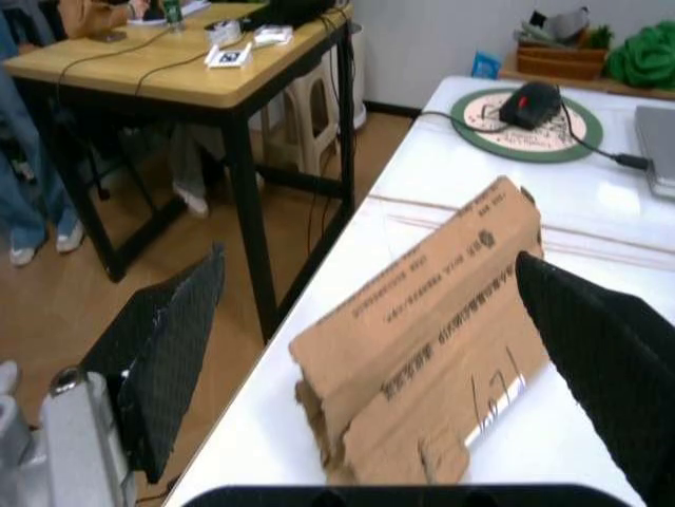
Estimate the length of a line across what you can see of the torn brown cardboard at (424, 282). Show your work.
Actual size ≈ 20.9 cm
Edge pixels: (314, 401), (514, 186)
Size in the image = √((514 - 314)² + (401 - 186)²) = 294 px
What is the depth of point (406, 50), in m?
2.317
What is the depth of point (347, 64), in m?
1.411
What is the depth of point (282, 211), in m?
1.859
